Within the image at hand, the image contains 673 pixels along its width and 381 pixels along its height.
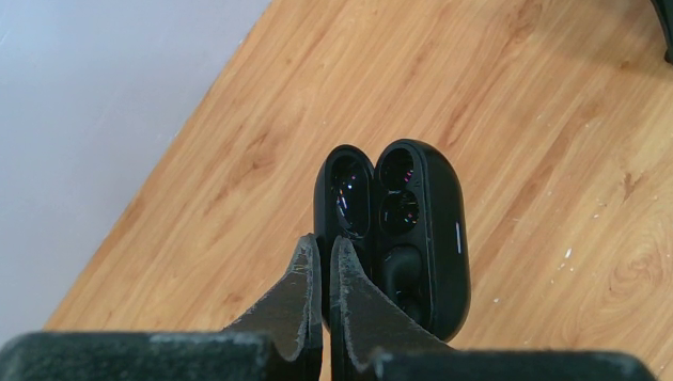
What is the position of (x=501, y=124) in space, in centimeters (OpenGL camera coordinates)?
(15.7, 6.3, -44.2)

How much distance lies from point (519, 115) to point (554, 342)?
204 millimetres

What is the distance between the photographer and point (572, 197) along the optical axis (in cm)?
39.4

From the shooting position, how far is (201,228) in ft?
1.870

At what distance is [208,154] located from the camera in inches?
23.76

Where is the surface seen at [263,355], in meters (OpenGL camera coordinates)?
(-0.005, -0.012, -0.034)

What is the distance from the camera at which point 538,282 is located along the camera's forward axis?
15.13 inches

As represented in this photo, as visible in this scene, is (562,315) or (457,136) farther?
(457,136)

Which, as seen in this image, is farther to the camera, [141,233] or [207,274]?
[141,233]

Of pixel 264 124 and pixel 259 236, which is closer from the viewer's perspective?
pixel 259 236

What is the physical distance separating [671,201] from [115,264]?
0.623 metres

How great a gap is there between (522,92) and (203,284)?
40.4cm

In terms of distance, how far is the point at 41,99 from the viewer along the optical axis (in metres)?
0.501

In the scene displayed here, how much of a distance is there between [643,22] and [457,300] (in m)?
0.407

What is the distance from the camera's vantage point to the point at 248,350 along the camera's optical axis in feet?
0.109

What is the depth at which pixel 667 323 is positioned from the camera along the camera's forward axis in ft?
1.106

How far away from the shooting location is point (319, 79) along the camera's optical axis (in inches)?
22.08
